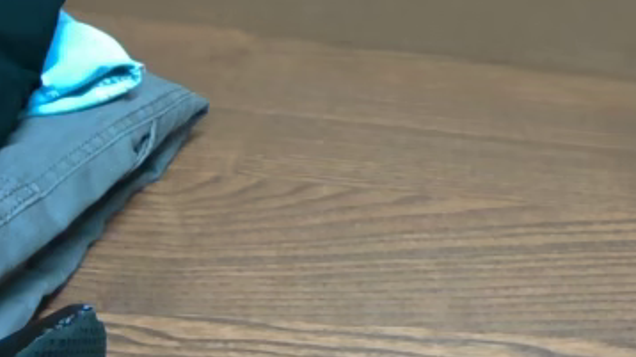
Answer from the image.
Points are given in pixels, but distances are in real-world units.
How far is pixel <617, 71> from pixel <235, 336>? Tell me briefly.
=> Just about 53 centimetres.
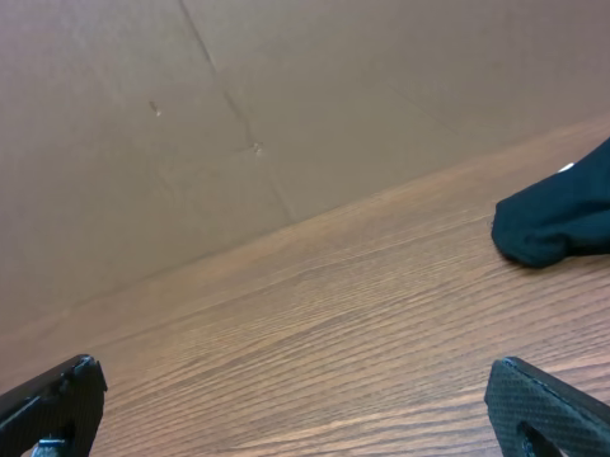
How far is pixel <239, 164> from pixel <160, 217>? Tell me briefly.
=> Just about 16 centimetres.
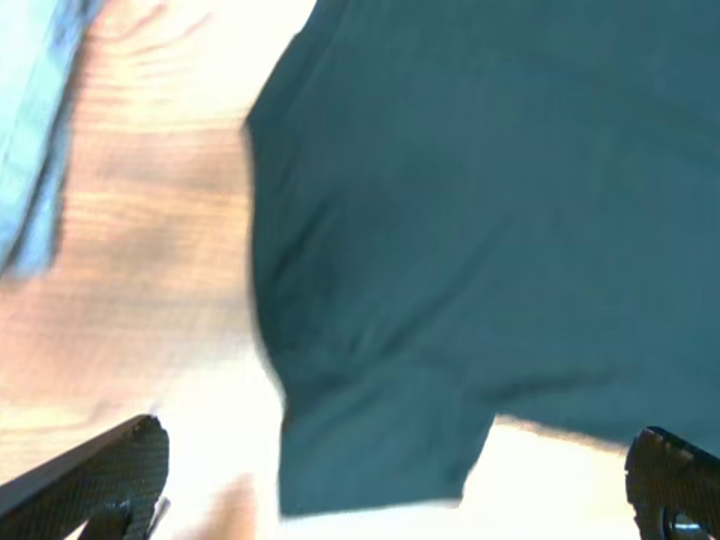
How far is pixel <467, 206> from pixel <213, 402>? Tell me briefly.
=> Just about 25 centimetres.
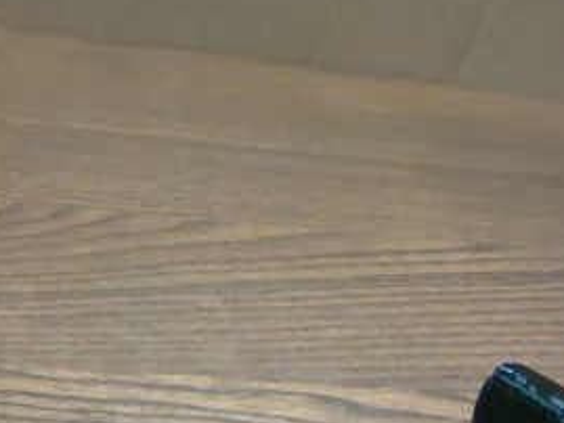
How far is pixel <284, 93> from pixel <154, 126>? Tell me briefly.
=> Just about 14 centimetres.
